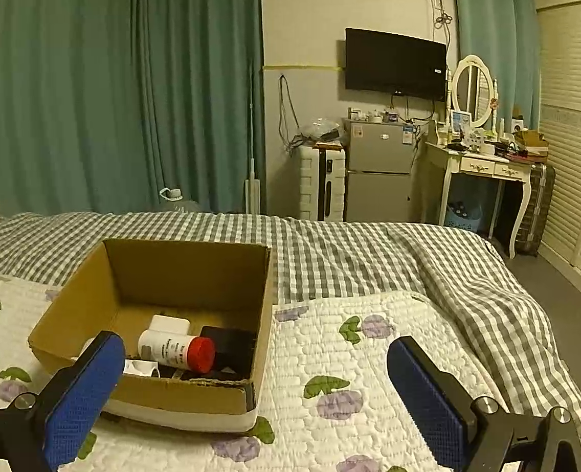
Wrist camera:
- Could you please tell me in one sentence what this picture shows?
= It shows a bedroom seen from over a bed, with a cardboard box of small items on the bedding and two dark gripper fingers at the lower edges.
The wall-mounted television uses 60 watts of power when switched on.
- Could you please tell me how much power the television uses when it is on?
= The television uses 60 watts when it is on.
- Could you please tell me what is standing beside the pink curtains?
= The curtains are teal, not pink.
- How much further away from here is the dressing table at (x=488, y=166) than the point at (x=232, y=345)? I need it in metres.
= 1.365
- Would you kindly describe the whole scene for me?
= A bed with a floral quilt and checked bedding fills the foreground, and an open cardboard box holding several items sits on it between two gripper fingers. Behind the bed are teal curtains, a pale suitcase and a grey fridge below a wall-mounted television. A white dressing table with an oval mirror stands to the right.
